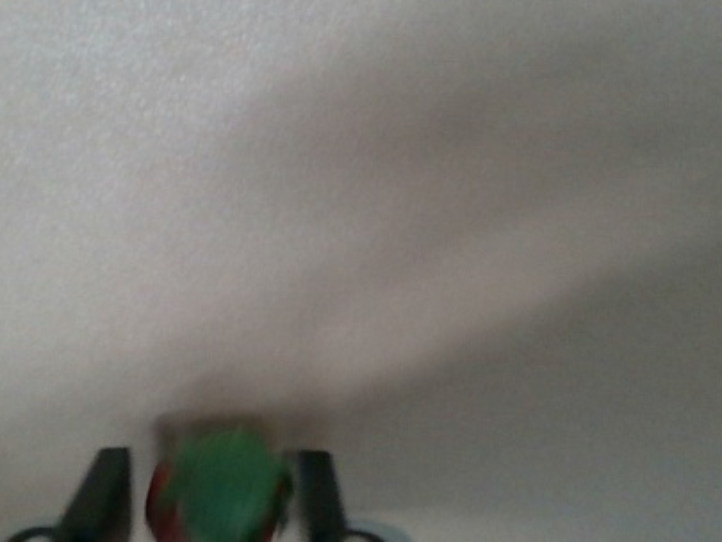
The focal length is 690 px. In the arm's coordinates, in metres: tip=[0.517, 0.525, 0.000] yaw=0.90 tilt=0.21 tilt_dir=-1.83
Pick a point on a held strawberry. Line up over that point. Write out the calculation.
Held strawberry: at (220, 512)
Spot straight below the gripper: (217, 489)
Gap right in the picture ≈ 0.006 m
Gap up in the picture ≈ 0.007 m, ignoring height (the point only appears below the landing spot because of the viewpoint)
Picture right, in the arm's axes = (cos(yaw), sin(yaw)) = (cos(0.90), sin(0.90)) = (0.622, 0.783)
Picture up, in the arm's axes = (-sin(yaw), cos(yaw)) = (-0.783, 0.622)
Move = gap right × picture right + gap up × picture up = 0.006 × (0.622, 0.783) + 0.007 × (-0.783, 0.622) = (-0.002, 0.009) m
Goal = tip + move = (0.517, 0.525) + (-0.002, 0.009) = (0.515, 0.534) m
Length of the move = √((-0.002)² + 0.009²) = 0.009 m
Lined up before moving (within 0.02 m)? 0.009 < 0.02, so yes
